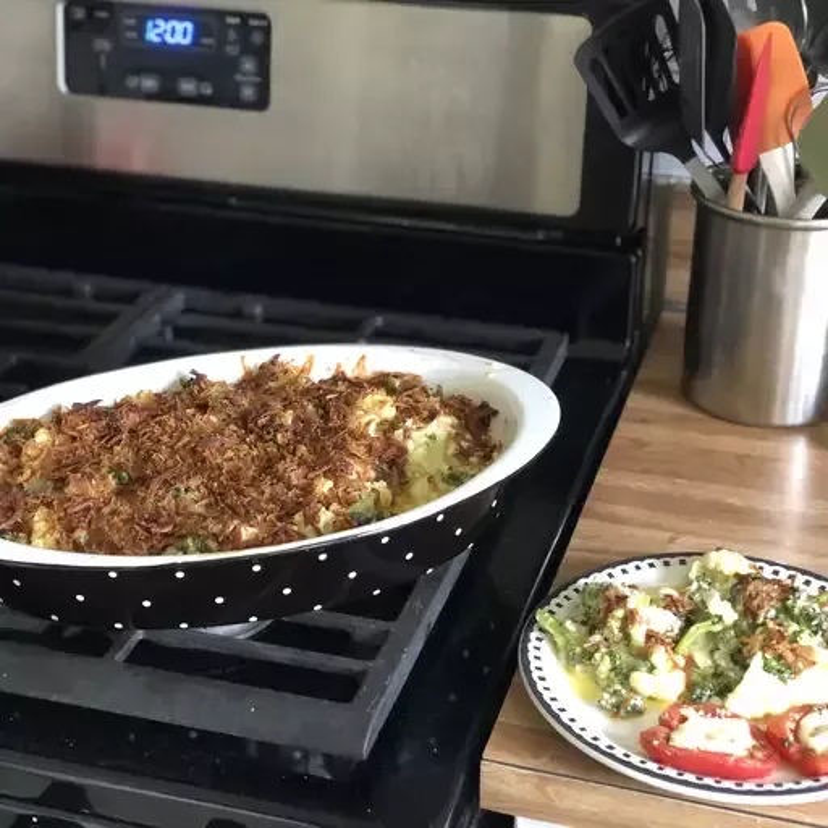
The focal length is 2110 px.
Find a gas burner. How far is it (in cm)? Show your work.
Location: (238, 629)
Endpoints: (196, 631), (272, 621)
Size in pixels = sqrt((272 - 196)^2 + (631 - 621)^2) = 77 px
Actual size ≈ 4.4 cm
Depth = focal length * actual size / size in pixels = 2110 * 4.4 / 77 = 120.6 cm
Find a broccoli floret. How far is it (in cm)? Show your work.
Location: (561, 637)
Endpoints: (539, 610), (581, 660)
Size in pixels = sqrt((581 - 539)^2 + (660 - 610)^2) = 65 px
Actual size ≈ 3.6 cm
Depth = focal length * actual size / size in pixels = 2110 * 3.6 / 65 = 116.9 cm
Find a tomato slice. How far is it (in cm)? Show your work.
Location: (707, 759)
Endpoints: (642, 733), (778, 765)
Size in pixels = sqrt((778 - 642)^2 + (765 - 733)^2) = 140 px
Actual size ≈ 7.1 cm
Depth = focal length * actual size / size in pixels = 2110 * 7.1 / 140 = 107.0 cm
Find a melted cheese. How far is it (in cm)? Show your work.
Location: (712, 735)
Endpoints: (675, 730), (752, 739)
Size in pixels = sqrt((752 - 675)^2 + (739 - 730)^2) = 78 px
Actual size ≈ 4.0 cm
Depth = focal length * actual size / size in pixels = 2110 * 4.0 / 78 = 108.2 cm
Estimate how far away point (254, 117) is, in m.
1.546
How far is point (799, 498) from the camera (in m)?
1.361
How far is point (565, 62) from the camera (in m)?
1.453
